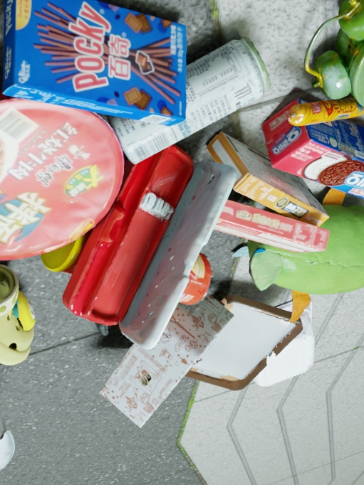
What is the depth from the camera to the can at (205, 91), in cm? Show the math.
Edge pixels: (119, 140), (263, 61)
Physical span across the line of sight: about 15.2 cm
Apparent span = sqrt((263 - 119)^2 + (140 - 61)^2) = 164 px
Focal length: about 650 px
Distance from the camera = focal length * physical span / apparent span = 650 * 15.2 / 164 = 60.2 cm
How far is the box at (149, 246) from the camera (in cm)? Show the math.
Edge pixels: (184, 152), (99, 324)
Physical span across the line of sight: about 19.2 cm
Apparent span = sqrt((184 - 99)^2 + (324 - 152)^2) = 192 px
Distance from the camera = focal length * physical span / apparent span = 650 * 19.2 / 192 = 65.0 cm
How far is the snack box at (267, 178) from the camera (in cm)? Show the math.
Edge pixels: (207, 144), (328, 218)
Physical span across the line of sight: about 15.6 cm
Apparent span = sqrt((328 - 207)^2 + (218 - 144)^2) = 142 px
Distance from the camera = focal length * physical span / apparent span = 650 * 15.6 / 142 = 71.4 cm
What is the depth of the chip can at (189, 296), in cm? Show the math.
Edge pixels: (40, 256), (210, 282)
Physical span across the line of sight: about 19.9 cm
Apparent span = sqrt((210 - 40)^2 + (282 - 256)^2) = 172 px
Distance from the camera = focal length * physical span / apparent span = 650 * 19.9 / 172 = 75.2 cm
